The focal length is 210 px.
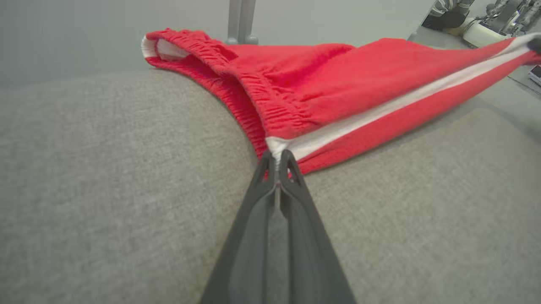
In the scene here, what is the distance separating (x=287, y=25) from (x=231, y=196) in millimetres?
605

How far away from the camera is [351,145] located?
126 mm

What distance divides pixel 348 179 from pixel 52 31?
471 millimetres

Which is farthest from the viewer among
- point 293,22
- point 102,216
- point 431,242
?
point 293,22

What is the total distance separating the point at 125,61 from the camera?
391 millimetres

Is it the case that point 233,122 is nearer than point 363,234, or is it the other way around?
point 363,234

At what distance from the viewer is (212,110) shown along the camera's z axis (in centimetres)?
13.1

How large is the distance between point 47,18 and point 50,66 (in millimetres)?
80

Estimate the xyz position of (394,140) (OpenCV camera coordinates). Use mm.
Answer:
(89, -3, 146)

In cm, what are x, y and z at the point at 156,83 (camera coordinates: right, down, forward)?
(-8.0, -4.3, 14.1)

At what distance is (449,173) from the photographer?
13.4 centimetres

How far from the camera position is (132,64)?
1.314 ft

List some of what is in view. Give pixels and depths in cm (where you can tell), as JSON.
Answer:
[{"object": "garment", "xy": [338, 80]}, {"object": "metal post", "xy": [241, 21], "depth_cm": 47.5}]

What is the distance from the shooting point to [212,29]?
0.451m

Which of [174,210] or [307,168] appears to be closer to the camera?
[174,210]

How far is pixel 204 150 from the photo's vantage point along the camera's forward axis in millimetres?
108

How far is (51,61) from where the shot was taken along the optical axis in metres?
0.322

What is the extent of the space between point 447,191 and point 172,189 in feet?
0.514
